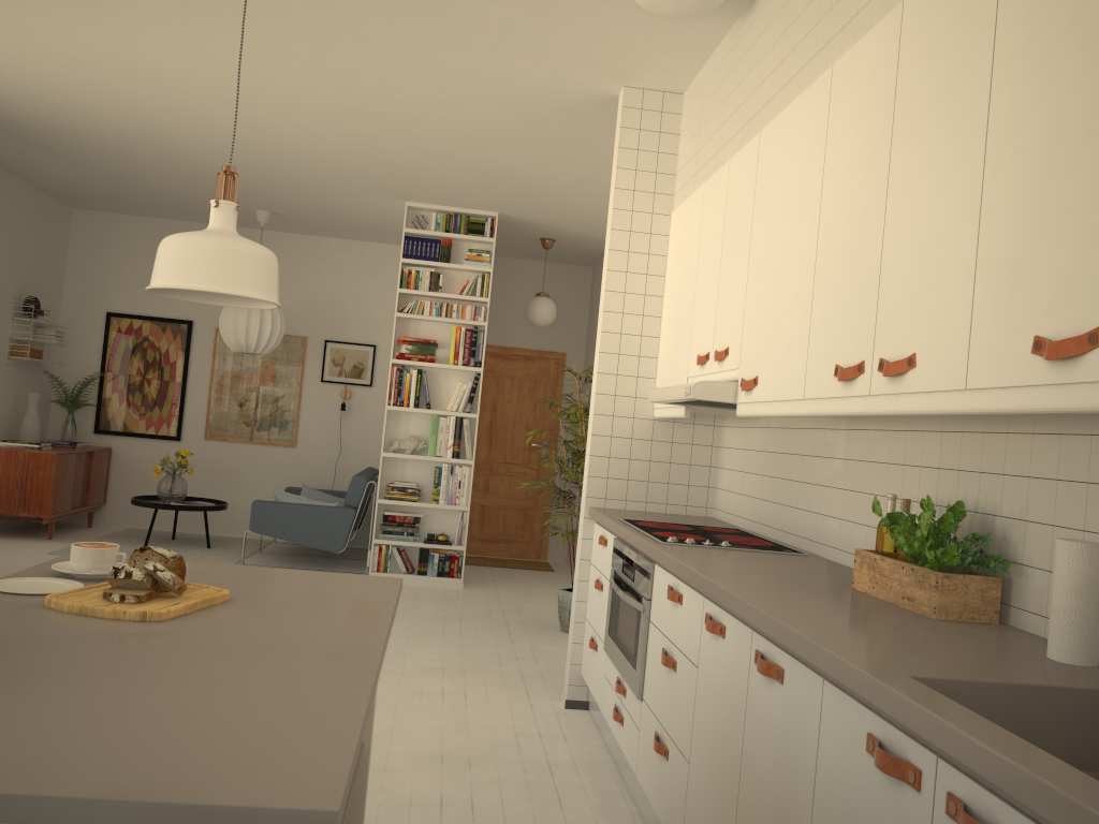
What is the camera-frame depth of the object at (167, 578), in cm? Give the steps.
Opposite edges: (143, 564), (184, 591)
True span across the view ≈ 9.3 cm
Span in the image = sqrt((184 - 143)^2 + (591 - 564)^2) = 49 px
Focal length ≈ 950 px
Depth = focal length * true span / span in the image = 950 * 9.3 / 49 = 180.3 cm
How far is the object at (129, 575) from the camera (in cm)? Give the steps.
Opposite edges: (107, 578), (157, 582)
True span across the view ≈ 9.6 cm
Span in the image = sqrt((157 - 107)^2 + (582 - 578)^2) = 50 px
Depth = focal length * true span / span in the image = 950 * 9.6 / 50 = 182.4 cm
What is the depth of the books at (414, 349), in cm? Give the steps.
Opposite edges: (396, 347), (436, 348)
True span across the view ≈ 30.9 cm
Span in the image = sqrt((436 - 396)^2 + (348 - 347)^2) = 40 px
Depth = focal length * true span / span in the image = 950 * 30.9 / 40 = 733.9 cm
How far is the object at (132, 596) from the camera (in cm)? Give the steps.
Opposite edges: (101, 594), (153, 597)
True span across the view ≈ 9.5 cm
Span in the image = sqrt((153 - 101)^2 + (597 - 594)^2) = 52 px
Depth = focal length * true span / span in the image = 950 * 9.5 / 52 = 173.6 cm
